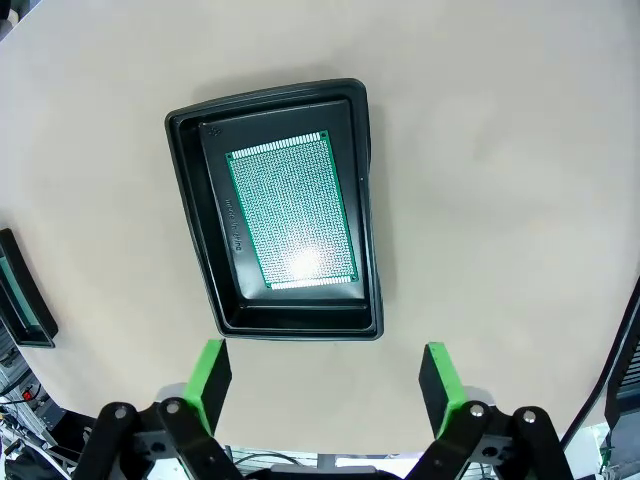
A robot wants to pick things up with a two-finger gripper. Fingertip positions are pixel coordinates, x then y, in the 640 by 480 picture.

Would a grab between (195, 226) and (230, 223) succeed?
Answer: Yes

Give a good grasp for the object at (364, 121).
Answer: [[187, 239], [246, 228]]

